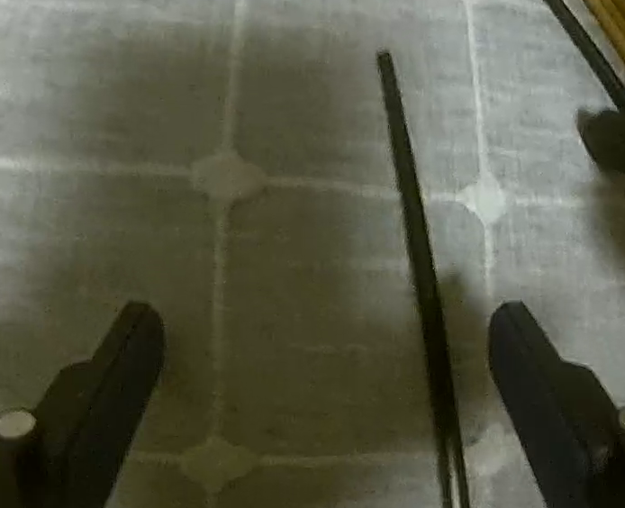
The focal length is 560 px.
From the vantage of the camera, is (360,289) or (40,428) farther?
(360,289)

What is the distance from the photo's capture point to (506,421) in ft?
0.459

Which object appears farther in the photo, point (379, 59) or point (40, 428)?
point (379, 59)

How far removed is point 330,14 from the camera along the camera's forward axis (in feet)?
0.475

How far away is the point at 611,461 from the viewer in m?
0.070

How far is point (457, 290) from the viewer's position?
142 mm

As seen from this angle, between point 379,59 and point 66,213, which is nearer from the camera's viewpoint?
point 66,213

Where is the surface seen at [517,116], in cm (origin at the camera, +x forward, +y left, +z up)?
(15.3, -6.1, 4.0)

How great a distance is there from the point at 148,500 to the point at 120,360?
5.0 cm

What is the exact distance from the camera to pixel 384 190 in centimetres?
14.2

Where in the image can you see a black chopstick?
[425,274]

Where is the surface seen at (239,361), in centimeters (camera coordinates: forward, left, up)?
(12.9, 1.7, -2.6)

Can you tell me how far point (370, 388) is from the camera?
13.4 cm

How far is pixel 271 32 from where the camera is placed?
141mm

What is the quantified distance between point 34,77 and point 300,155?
0.241ft

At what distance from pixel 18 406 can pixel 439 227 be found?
0.380ft

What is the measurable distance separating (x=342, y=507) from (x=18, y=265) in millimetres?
98

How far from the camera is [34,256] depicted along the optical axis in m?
0.122
